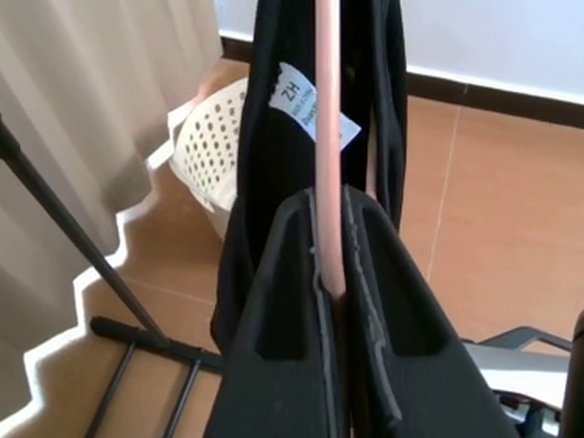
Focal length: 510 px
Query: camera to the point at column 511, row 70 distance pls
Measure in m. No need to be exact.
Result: Somewhere near 1.39 m.
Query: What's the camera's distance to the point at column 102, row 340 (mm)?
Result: The depth is 1184 mm.
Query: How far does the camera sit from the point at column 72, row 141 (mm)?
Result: It's about 1074 mm away.
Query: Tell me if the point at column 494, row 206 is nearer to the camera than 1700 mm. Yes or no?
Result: Yes.
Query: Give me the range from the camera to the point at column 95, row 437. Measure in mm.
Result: I'd say 1074 mm.
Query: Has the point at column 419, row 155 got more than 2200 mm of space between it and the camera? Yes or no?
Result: No.
